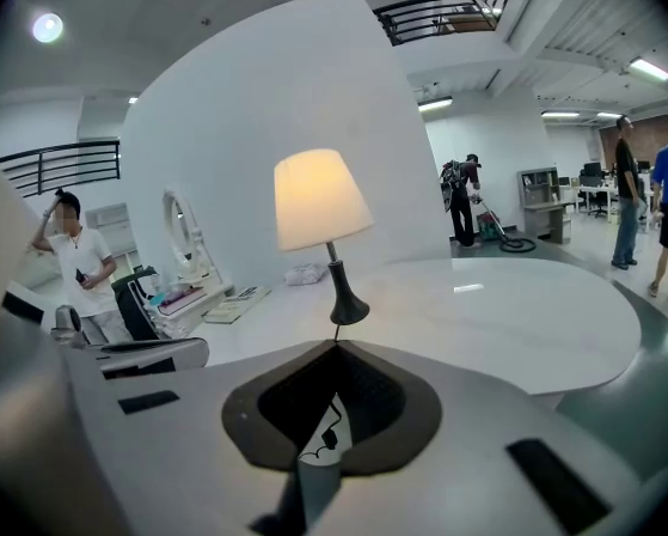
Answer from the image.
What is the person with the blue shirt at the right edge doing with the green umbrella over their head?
There is no green umbrella over the head of the person in blue at the right edge.
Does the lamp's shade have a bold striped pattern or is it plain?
The lamp's shade is plain, with no bold stripes.
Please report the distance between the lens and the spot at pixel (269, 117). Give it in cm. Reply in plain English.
Estimated at 62.7 cm.
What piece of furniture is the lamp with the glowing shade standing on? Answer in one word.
Table
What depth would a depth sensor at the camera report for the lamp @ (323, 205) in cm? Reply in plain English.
29.5 cm, roughly.
